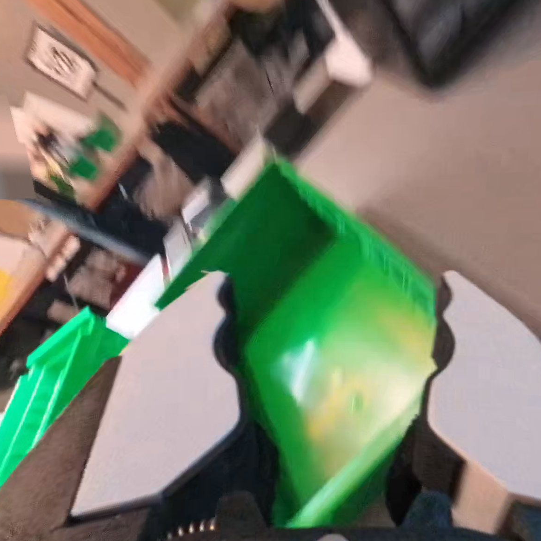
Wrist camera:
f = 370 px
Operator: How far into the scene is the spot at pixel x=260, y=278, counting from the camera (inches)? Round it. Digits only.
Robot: 17
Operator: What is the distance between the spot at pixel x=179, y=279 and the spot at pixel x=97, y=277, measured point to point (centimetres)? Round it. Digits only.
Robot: 250
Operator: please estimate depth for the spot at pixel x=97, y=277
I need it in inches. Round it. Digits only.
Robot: 107
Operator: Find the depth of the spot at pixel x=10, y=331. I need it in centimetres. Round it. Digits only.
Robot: 212
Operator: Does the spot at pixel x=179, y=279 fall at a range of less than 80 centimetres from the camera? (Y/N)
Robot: Y
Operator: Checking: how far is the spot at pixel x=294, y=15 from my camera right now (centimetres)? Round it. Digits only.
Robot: 194
